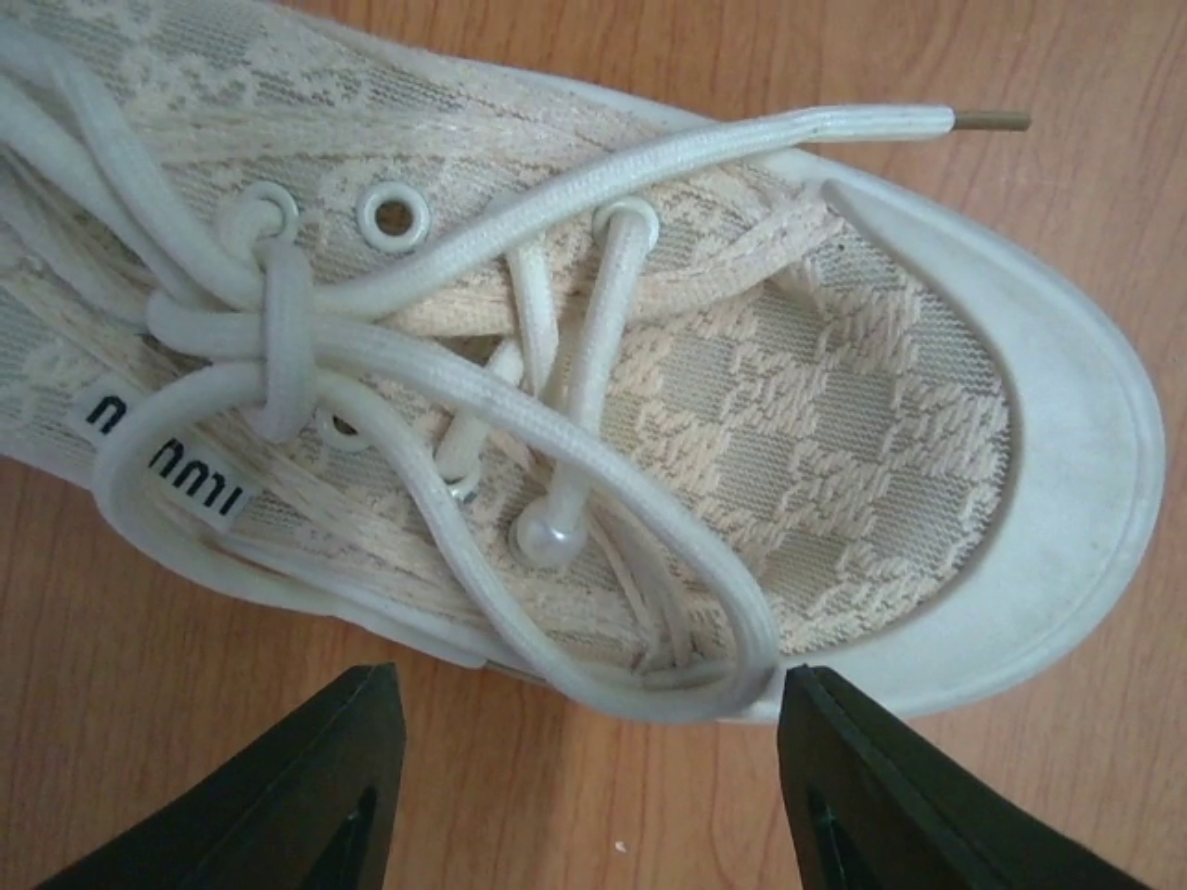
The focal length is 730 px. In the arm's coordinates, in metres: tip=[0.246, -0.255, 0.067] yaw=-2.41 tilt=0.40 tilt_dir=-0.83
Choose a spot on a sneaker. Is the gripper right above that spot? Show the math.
Sneaker: at (599, 394)
Spot straight below the gripper: (592, 687)
Error right in the image ≈ 0.001 m
Error up in the image ≈ 0.042 m
Image right, in the arm's axes = (cos(yaw), sin(yaw)) = (cos(-2.41), sin(-2.41)) = (-0.744, -0.668)
Image up, in the arm's axes = (-sin(yaw), cos(yaw)) = (0.668, -0.744)
Move = error right * image right + error up * image up = 0.001 * (-0.744, -0.668) + 0.042 * (0.668, -0.744) = (0.027, -0.032) m
Target = tip + move = (0.246, -0.255) + (0.027, -0.032) = (0.273, -0.287) m
Distance to move = sqrt(0.027^2 + (-0.032)^2) = 0.042 m
Lined up (within 0.02 m)? 0.042 >= 0.02, so no
